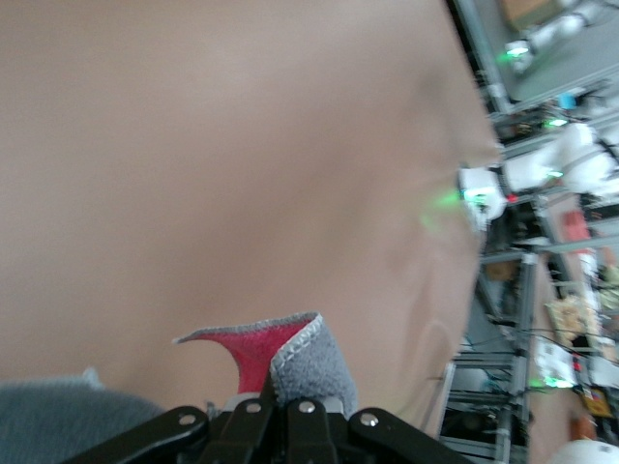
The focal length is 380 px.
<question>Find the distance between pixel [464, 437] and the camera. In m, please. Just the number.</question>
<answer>1.639</answer>
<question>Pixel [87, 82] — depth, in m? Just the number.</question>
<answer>0.431</answer>
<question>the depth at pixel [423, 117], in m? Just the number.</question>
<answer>1.195</answer>
